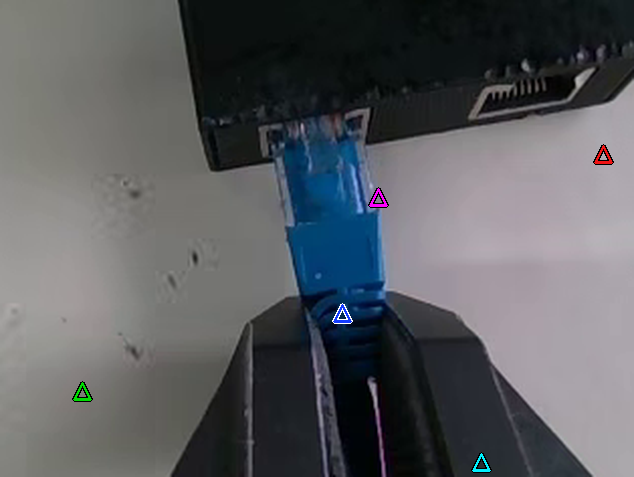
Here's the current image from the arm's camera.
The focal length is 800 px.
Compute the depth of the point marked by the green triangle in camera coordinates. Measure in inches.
I'd estimate 4.1 inches.
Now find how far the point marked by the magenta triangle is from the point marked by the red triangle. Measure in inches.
They're about 1.2 inches apart.
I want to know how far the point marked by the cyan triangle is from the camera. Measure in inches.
Roughly 2.6 inches from the viewpoint.
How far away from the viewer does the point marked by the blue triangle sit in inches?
It's 3.7 inches away.
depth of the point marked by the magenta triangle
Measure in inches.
4.3 inches.
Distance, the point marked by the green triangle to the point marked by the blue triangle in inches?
roughly 1.5 inches
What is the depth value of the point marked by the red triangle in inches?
I'd say 4.4 inches.
